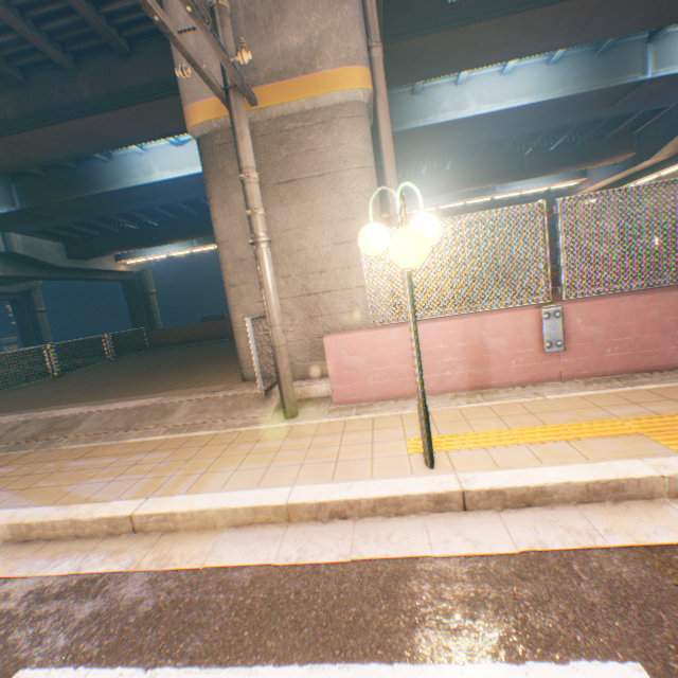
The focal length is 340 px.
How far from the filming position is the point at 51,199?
16344mm

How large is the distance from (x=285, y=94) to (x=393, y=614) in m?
6.77

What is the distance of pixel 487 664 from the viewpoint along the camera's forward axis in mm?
1584

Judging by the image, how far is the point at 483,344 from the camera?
444 cm

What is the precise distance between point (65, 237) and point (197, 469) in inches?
1331

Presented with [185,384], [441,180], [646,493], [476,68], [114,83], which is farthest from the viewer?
[441,180]

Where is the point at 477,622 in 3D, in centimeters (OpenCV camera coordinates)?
(73, 149, 178)

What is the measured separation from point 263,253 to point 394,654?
153 inches

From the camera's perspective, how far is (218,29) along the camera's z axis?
393 centimetres

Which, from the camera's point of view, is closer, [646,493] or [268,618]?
[268,618]

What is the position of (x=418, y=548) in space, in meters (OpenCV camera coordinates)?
(0.55, 1.43, 2.32)

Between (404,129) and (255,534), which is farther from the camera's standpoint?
(404,129)

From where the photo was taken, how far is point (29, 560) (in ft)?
9.19

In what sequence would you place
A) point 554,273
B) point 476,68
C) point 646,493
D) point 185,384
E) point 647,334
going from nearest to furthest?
1. point 646,493
2. point 647,334
3. point 185,384
4. point 476,68
5. point 554,273

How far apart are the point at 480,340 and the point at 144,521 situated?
413cm

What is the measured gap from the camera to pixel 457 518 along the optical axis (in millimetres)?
2533

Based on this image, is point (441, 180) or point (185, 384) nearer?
point (185, 384)

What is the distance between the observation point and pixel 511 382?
448 cm

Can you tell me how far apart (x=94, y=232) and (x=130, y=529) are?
3213 centimetres

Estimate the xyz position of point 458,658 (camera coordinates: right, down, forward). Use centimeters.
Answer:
(57, 153, 163)

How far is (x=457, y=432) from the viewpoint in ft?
11.4

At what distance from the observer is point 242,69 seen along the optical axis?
5.59 meters

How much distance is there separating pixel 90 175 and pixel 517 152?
2608cm
